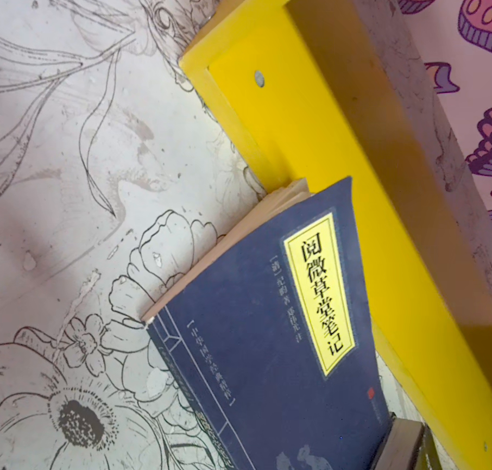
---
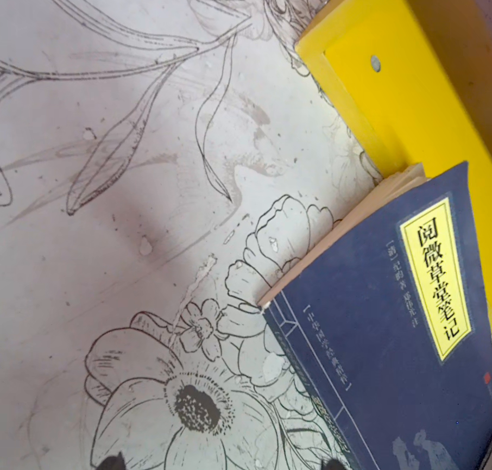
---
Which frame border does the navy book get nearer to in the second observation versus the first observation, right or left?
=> right
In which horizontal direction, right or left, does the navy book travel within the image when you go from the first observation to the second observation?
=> right
